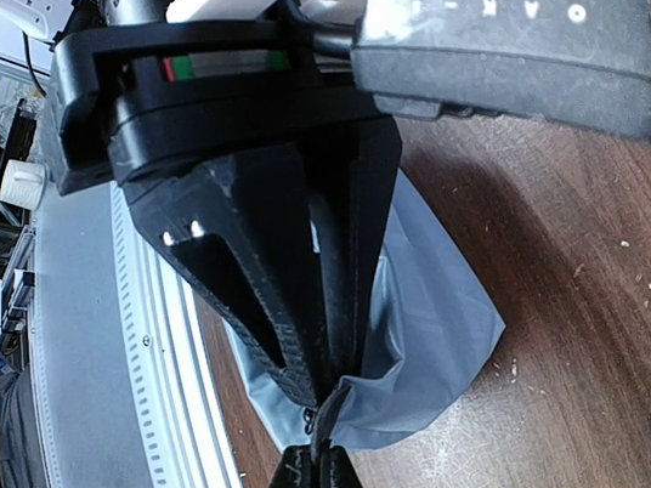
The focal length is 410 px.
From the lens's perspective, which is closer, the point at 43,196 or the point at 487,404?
the point at 487,404

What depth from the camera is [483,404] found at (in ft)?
0.574

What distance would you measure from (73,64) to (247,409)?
0.838 ft

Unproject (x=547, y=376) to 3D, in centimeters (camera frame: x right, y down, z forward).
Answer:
(9.9, 5.9, 15.9)

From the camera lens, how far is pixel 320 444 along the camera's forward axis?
0.290ft

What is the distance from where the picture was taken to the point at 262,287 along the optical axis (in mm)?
89

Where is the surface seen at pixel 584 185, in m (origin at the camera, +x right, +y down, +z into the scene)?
(0.119, -0.027, 0.162)

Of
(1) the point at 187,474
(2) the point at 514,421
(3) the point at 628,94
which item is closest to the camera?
(3) the point at 628,94

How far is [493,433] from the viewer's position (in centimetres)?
16.8

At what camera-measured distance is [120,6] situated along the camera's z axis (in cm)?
8.5

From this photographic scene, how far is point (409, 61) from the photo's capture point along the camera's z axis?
0.048 m

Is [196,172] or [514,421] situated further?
[514,421]

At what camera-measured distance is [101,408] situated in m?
0.400

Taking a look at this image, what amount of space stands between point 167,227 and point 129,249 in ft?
1.107

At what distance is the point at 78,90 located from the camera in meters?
0.058

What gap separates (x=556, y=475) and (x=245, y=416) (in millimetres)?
201

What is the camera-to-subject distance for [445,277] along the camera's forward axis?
0.172 m

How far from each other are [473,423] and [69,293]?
54.9 centimetres

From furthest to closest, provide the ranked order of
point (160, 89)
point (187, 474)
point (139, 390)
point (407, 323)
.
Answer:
point (139, 390)
point (187, 474)
point (407, 323)
point (160, 89)

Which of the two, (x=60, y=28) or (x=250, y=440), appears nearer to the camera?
(x=250, y=440)

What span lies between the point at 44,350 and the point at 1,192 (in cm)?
36.9

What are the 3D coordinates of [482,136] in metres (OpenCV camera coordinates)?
(0.081, -0.055, 0.197)
